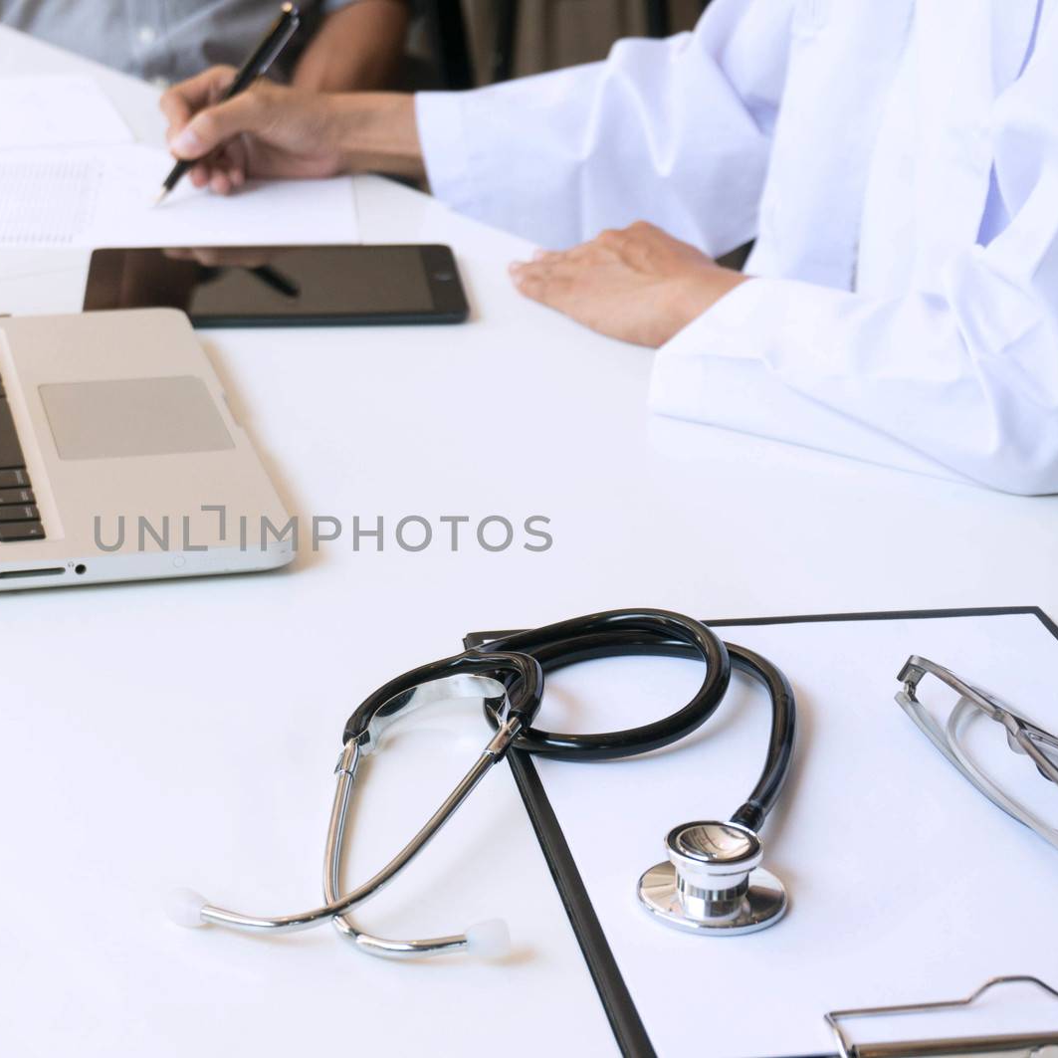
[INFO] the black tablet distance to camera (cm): 108
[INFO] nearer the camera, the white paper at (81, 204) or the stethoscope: stethoscope
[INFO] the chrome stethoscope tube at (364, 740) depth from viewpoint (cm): 74
